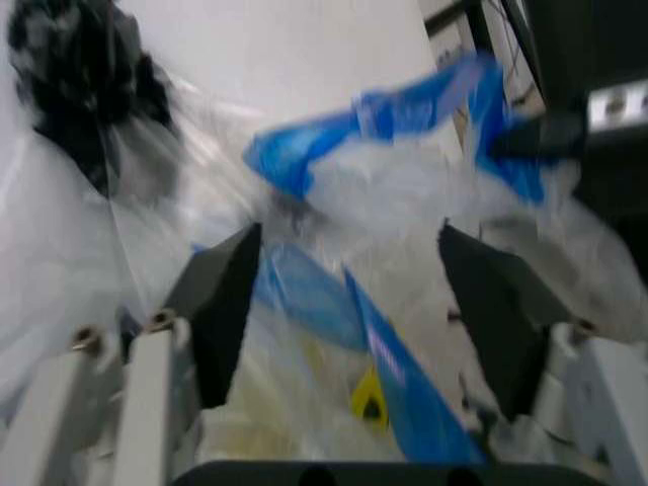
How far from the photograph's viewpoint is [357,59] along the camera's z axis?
1.392ft

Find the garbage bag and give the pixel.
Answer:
(405, 204)

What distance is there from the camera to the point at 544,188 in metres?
0.15

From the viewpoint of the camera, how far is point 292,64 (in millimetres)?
351

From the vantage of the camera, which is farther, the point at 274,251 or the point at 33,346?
the point at 274,251

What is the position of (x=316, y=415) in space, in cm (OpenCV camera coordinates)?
(-0.4, 10.0, 25.9)

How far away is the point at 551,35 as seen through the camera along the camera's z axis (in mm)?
562

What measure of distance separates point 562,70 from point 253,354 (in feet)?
2.08

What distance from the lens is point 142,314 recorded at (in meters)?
0.21

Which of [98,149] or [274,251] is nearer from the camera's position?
[98,149]

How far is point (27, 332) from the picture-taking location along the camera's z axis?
15.4cm

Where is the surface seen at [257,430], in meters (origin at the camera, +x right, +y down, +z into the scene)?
(-0.045, 0.097, 0.232)

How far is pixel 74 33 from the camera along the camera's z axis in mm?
183

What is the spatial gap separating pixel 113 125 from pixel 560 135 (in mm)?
236

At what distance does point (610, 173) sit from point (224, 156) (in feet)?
0.76

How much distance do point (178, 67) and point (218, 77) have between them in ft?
0.11

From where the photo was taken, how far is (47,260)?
0.556ft

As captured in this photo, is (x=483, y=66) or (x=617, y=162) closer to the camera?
(x=617, y=162)
